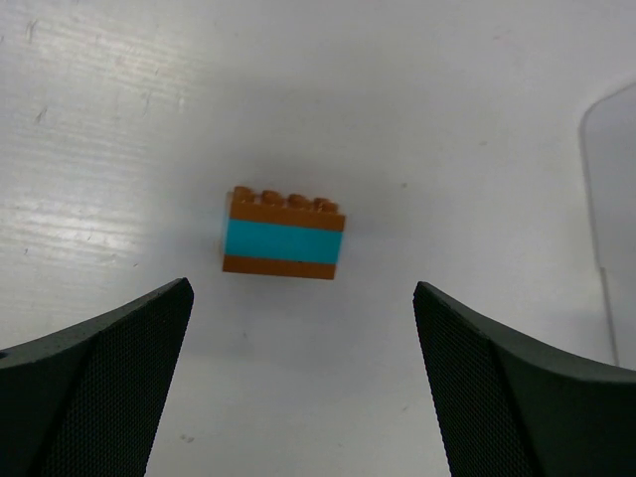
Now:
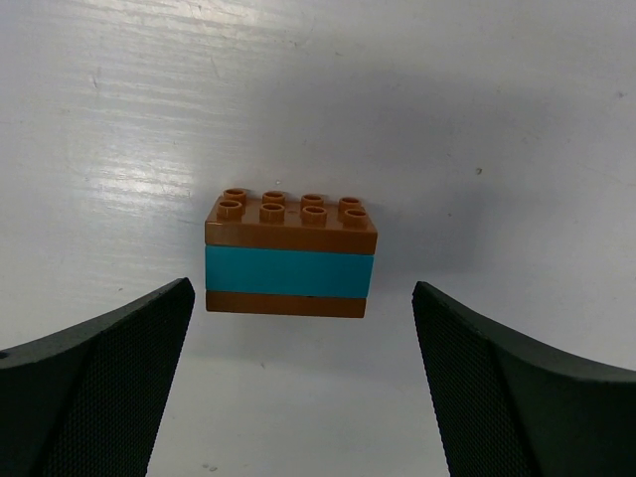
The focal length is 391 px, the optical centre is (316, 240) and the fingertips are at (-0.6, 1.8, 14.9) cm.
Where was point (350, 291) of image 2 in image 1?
[325, 258]
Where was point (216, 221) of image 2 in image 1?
[240, 202]
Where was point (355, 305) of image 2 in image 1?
[328, 269]
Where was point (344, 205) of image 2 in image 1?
[318, 200]
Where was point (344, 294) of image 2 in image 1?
[321, 260]
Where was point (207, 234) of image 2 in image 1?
[231, 210]
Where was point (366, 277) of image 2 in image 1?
[336, 248]
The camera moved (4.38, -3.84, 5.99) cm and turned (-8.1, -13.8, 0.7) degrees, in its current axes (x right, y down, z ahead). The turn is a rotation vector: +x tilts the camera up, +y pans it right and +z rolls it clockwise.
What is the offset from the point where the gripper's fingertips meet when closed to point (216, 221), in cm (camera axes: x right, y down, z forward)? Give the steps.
In image 1: (240, 202)
Lens distortion: small
Corrected for the turn = (240, 202) rotated by (8.1, 13.8, -0.7) degrees = (334, 146)
Parallax in x = 334 − 216 = 118 px
Pixels from centre = 334 − 316 = 18 px
Depth = (focal length × move right − pixels from centre × move ahead) / parallax = (391 × 4.38 − 18 × 5.99) / 118 = (1712.58 − 107.82) / 118 = 1604.76 / 118 = 13.6 cm
Right of the camera = (x − centre x) × depth / focal length = (216 − 316) × 13.6 / 391 = -3.5 cm
Down from the camera = (y − centre y) × depth / focal length = (221 − 240) × 13.6 / 391 = -0.7 cm
From the fingertips = (right, down, depth) − fingertips = (-3.5, -0.7, 13.6) − (-0.6, 1.8, 14.9) = (-2.9, -2.5, -1.3) cm
Between the fingers? no
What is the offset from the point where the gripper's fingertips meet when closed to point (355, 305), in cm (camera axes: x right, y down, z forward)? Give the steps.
In image 1: (328, 269)
Lens distortion: small
Corrected for the turn = (328, 269) rotated by (8.1, 13.8, -0.7) degrees = (425, 213)
Parallax in y = 213 − 305 = -92 px
Pixels from centre = 213 − 240 = -27 px
Depth = (focal length × move down − pixels from centre × move ahead) / parallax = (391 × (-3.84) − (-27) × 5.99) / (-92) = (-1501.44 − (-161.73)) / (-92) = -1339.71 / (-92) = 14.6 cm
Right of the camera = (x − centre x) × depth / focal length = (355 − 316) × 14.6 / 391 = 1.5 cm
Down from the camera = (y − centre y) × depth / focal length = (305 − 240) × 14.6 / 391 = 2.4 cm
From the fingertips = (right, down, depth) − fingertips = (1.5, 2.4, 14.6) − (-0.6, 1.8, 14.9) = (2.1, 0.6, -0.3) cm
Between the fingers? maybe
